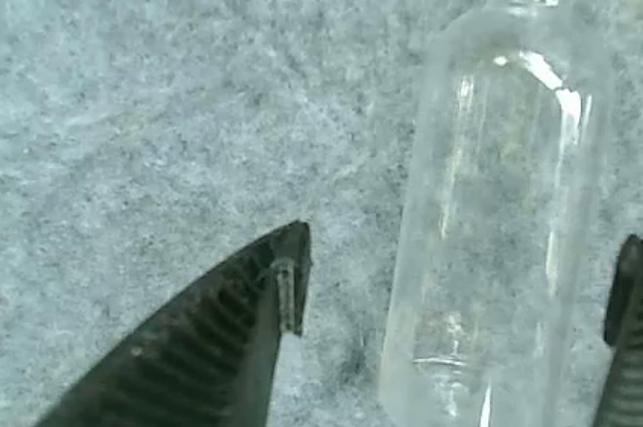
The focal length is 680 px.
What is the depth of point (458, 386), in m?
0.187
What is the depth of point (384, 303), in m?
0.181
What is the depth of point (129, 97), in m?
0.166
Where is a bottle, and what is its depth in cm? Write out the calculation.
Position in the image: (508, 143)
Opposite edges: (408, 180), (592, 208)
Span in pixels = √((592 - 408)² + (208 - 180)²) = 186 px
Physical span ≈ 5.1 cm
Depth = focal length · physical span / span in pixels = 680 · 5.1 / 186 = 18.6 cm
